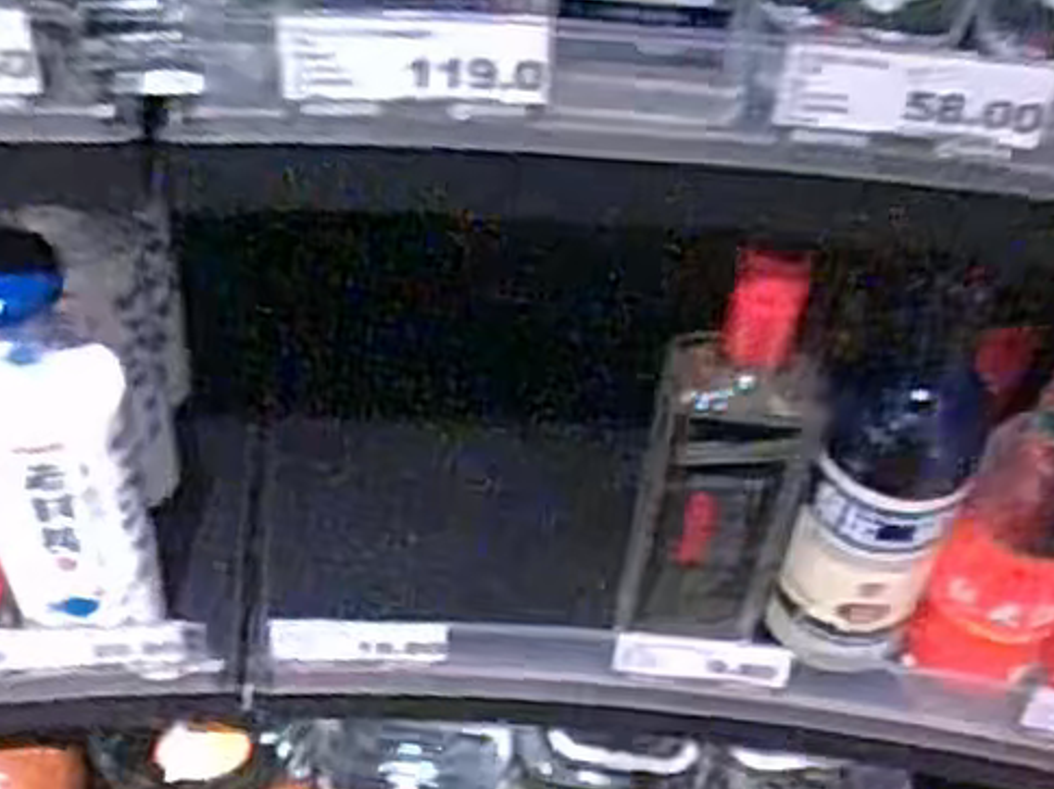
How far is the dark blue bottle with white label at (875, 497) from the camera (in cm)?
69.7
